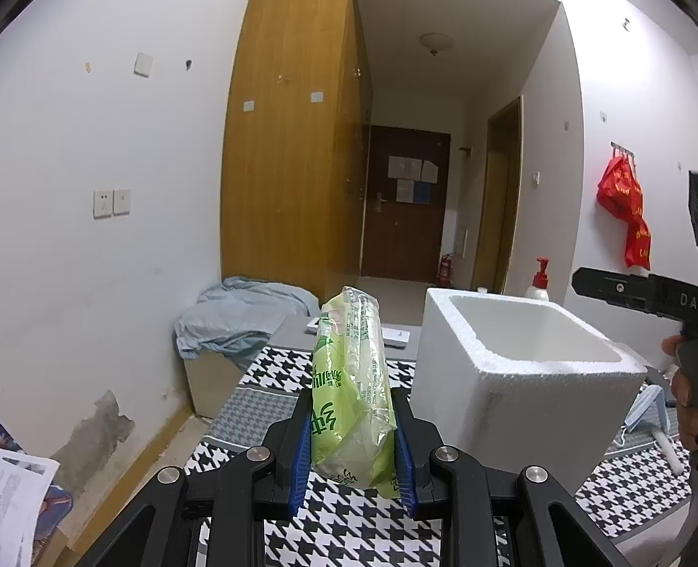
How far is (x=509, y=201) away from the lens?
89.28 inches

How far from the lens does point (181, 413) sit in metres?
1.181

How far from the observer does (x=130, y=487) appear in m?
0.731

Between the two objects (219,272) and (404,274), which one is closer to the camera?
(219,272)

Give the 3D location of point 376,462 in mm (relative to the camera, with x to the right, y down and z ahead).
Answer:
(9, 58, 86)

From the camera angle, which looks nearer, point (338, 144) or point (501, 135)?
point (338, 144)

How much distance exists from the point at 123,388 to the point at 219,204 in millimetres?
1040

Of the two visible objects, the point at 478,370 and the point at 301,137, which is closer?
the point at 478,370

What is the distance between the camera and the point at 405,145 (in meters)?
3.659

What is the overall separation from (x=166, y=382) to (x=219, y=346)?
13.38 inches

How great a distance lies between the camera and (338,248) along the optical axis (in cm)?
196.8

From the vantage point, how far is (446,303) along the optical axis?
10.77 inches

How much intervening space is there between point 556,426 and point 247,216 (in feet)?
5.159

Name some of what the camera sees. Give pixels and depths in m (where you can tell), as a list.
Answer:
- face mask (642, 405)
- green tissue pack (351, 389): 0.099 m
- white foam box (511, 399): 0.155 m

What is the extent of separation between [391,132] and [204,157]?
3.019 metres

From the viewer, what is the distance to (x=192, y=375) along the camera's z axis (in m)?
1.172

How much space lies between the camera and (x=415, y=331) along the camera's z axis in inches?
23.88

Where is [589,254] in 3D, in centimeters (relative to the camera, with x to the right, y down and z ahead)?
(126.1, -19.8, 122.2)
